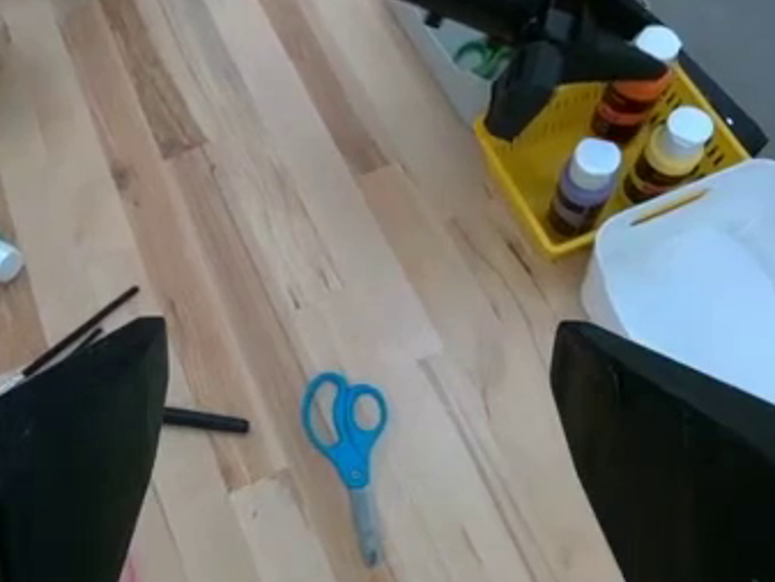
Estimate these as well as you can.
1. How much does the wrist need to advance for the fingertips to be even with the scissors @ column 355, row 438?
Roughly 12.6 inches
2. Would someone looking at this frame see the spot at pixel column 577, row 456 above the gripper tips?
No
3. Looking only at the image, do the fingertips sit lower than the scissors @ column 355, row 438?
No
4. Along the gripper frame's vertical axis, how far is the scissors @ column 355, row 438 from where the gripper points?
10.0 inches down
